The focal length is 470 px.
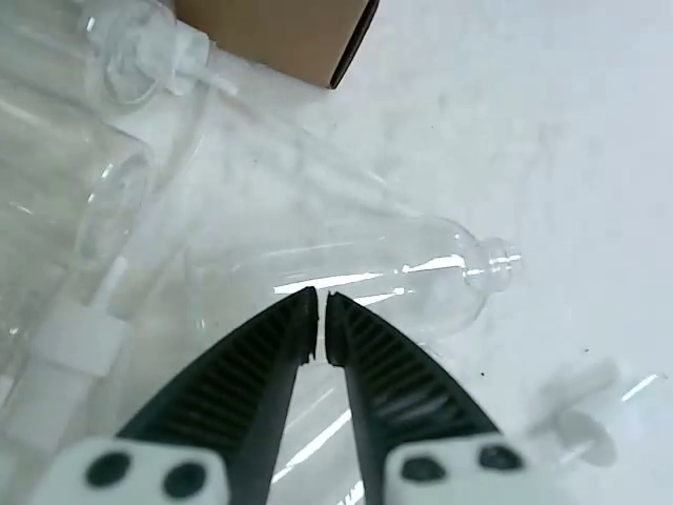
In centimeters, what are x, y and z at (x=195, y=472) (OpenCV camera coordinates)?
(-2.3, 3.4, 7.3)

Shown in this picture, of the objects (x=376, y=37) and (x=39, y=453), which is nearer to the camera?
(x=39, y=453)

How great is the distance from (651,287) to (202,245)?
0.687 feet

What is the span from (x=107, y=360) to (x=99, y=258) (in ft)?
0.113

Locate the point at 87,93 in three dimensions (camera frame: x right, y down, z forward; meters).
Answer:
(-0.093, -0.058, 0.172)

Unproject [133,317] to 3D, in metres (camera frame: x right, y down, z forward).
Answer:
(-0.072, 0.022, 0.162)

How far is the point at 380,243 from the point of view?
0.197 m

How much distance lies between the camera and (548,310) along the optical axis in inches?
8.22

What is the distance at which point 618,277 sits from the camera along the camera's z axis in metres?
0.227

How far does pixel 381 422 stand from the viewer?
89 mm

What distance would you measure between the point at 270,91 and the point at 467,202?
3.95 inches

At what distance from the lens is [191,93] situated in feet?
0.619

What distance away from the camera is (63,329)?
15.2 cm

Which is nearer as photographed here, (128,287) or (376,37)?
(128,287)

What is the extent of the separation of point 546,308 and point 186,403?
0.167 meters

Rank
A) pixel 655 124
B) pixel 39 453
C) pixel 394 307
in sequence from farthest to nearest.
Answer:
pixel 655 124
pixel 394 307
pixel 39 453

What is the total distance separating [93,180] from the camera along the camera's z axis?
166 mm

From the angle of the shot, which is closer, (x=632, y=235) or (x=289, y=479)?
(x=289, y=479)

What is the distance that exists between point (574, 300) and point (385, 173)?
10.3cm

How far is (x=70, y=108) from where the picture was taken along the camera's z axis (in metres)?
0.169

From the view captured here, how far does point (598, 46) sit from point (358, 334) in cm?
25.9

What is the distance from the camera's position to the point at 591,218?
233 mm

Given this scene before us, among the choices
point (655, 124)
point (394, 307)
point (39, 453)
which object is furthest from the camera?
point (655, 124)
